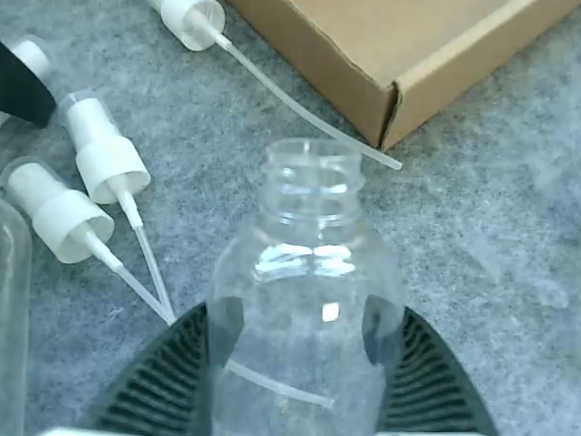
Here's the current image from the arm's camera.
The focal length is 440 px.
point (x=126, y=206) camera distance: 17cm
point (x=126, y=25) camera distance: 21cm
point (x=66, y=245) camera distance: 16cm
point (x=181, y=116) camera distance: 19cm
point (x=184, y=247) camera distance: 17cm
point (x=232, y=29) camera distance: 21cm
